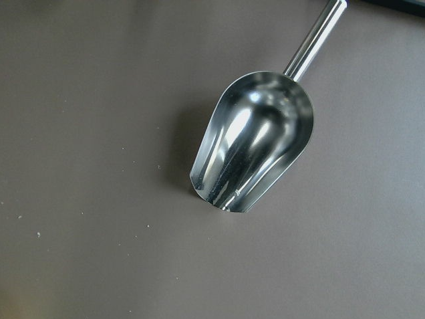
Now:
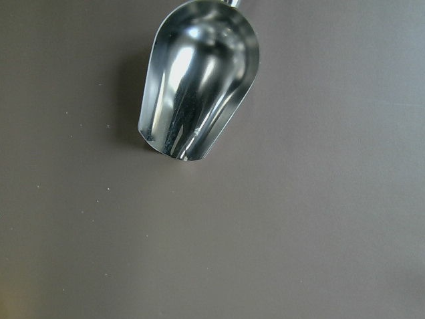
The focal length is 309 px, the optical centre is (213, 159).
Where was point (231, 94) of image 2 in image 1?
[280, 156]
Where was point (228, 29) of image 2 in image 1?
[286, 99]
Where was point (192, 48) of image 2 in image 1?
[250, 110]
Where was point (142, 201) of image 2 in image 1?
[177, 243]
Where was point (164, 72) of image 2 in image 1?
[223, 127]
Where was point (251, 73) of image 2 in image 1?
[302, 140]
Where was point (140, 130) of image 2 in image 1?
[191, 176]
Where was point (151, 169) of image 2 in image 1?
[192, 214]
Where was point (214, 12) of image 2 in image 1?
[275, 82]
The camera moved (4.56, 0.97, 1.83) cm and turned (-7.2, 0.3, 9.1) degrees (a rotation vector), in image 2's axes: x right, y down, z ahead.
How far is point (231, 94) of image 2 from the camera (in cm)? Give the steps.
In image 1: (280, 156)
Lens distortion: small
With the camera's turn undone = (280, 156) rotated by (7.2, -0.3, -9.1) degrees = (275, 107)
Parallax in x = 275 - 231 = 44 px
Pixels from centre = 275 - 213 = 62 px
Depth = (focal length · move right - pixels from centre · move ahead) / parallax = (309 · 4.56 - 62 · 1.83) / 44 = (1409.04 - 113.46) / 44 = 1295.58 / 44 = 29.4 cm
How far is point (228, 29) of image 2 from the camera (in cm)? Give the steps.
In image 1: (286, 99)
Lens distortion: small
With the camera's turn undone = (286, 99) rotated by (7.2, -0.3, -9.1) degrees = (273, 47)
Parallax in x = 273 - 228 = 45 px
Pixels from centre = 273 - 213 = 60 px
Depth = (focal length · move right - pixels from centre · move ahead) / parallax = (309 · 4.56 - 60 · 1.83) / 45 = (1409.04 - 109.8) / 45 = 1299.24 / 45 = 28.9 cm
